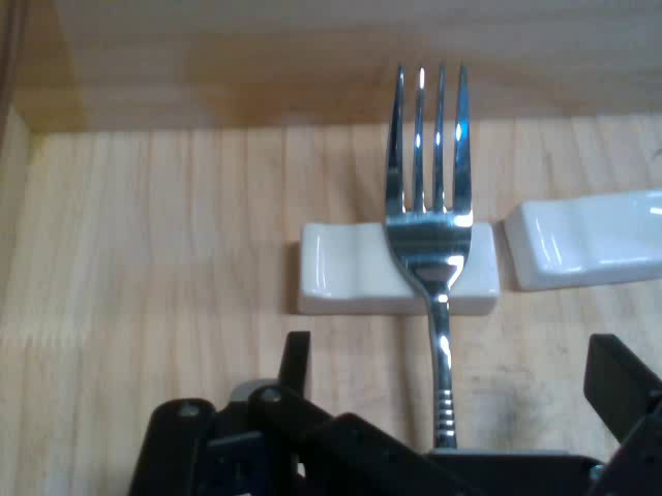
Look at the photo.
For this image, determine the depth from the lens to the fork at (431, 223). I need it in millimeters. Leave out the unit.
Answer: 233
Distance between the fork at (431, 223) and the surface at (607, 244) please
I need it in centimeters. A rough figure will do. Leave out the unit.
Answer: 7
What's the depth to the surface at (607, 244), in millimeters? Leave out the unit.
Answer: 239
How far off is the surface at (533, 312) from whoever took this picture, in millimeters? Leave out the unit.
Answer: 243
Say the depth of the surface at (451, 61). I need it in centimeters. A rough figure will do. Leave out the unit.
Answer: 25
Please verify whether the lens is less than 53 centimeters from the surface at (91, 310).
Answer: yes
